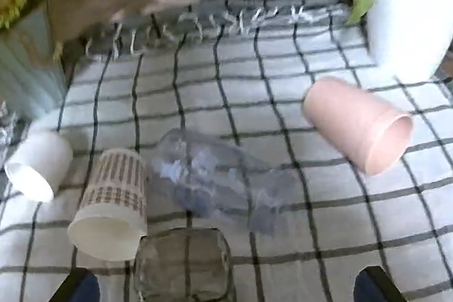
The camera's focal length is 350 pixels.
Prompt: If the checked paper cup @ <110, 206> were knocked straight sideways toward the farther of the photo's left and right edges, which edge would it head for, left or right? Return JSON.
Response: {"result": "right"}

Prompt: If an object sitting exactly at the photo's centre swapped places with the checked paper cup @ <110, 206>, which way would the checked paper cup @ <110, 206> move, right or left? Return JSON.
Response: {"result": "right"}

